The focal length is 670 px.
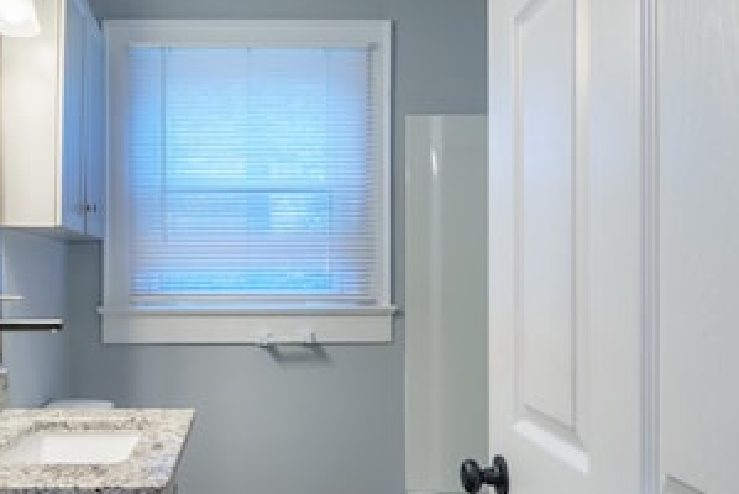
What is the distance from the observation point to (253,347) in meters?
2.47

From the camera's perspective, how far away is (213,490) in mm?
2407

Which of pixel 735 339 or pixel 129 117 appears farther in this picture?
pixel 129 117

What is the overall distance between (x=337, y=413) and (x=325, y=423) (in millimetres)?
60

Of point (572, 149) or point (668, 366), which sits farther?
point (572, 149)

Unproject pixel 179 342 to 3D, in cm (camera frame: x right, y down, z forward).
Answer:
(-73, 36, 241)

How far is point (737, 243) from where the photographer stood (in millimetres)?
589

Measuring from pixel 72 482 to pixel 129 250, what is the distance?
153 centimetres

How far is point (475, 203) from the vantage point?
2668 millimetres

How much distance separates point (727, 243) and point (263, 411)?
2083 millimetres

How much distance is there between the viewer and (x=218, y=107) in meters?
2.52

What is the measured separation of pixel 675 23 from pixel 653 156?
0.12 meters

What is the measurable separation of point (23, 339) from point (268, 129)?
121cm

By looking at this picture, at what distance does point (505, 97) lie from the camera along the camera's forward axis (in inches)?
43.1

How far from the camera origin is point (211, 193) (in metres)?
2.49

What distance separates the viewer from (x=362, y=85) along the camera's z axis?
2644 millimetres

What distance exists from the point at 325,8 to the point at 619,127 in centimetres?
208

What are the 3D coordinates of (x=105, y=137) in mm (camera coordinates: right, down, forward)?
(-1003, -411, 2377)

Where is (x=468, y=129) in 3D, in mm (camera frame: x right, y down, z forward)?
(339, -436, 2672)

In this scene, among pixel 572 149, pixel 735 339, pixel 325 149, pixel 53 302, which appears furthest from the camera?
pixel 325 149

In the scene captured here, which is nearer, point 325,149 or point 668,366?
point 668,366

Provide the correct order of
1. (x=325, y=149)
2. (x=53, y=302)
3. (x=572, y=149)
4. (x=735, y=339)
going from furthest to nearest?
(x=325, y=149) > (x=53, y=302) > (x=572, y=149) > (x=735, y=339)

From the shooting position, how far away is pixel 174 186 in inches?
96.8
